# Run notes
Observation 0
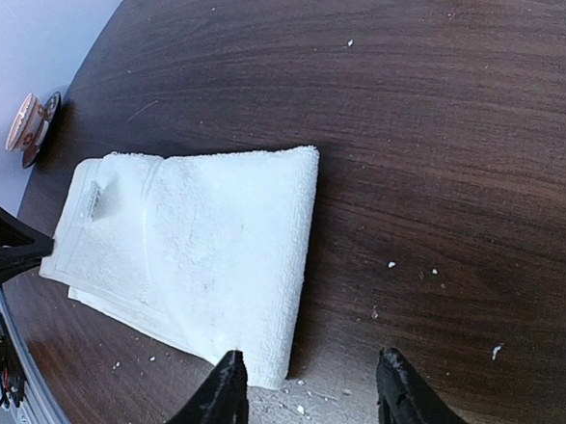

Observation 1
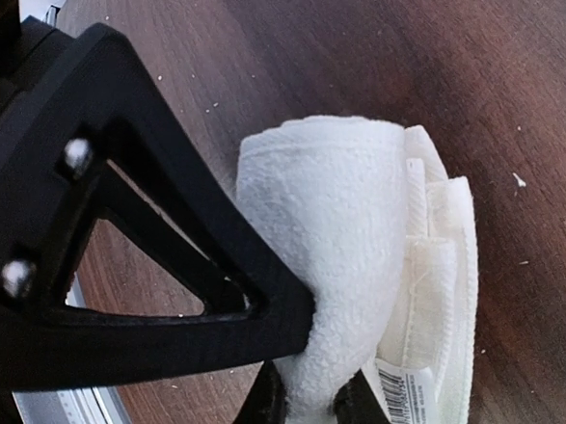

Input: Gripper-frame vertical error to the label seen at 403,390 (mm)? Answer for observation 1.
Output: down 15 mm
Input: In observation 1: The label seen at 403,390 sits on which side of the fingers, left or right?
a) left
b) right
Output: b) right
